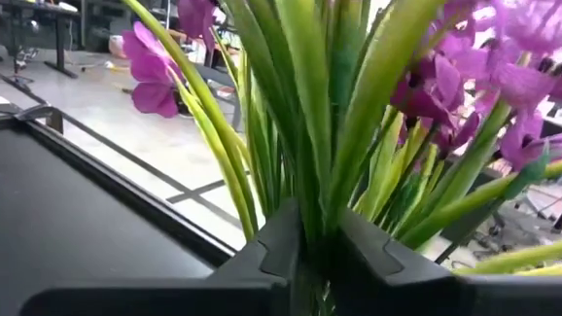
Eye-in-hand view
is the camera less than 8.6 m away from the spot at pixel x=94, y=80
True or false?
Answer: True
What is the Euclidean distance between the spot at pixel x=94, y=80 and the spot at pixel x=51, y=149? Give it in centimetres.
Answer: Around 416.9 cm
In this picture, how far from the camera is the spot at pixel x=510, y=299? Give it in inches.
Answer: Around 1.4 in
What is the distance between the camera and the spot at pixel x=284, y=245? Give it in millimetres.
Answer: Around 71 mm
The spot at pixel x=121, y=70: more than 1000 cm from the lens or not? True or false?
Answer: False
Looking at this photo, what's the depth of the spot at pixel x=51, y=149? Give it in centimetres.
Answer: Around 56.5 cm
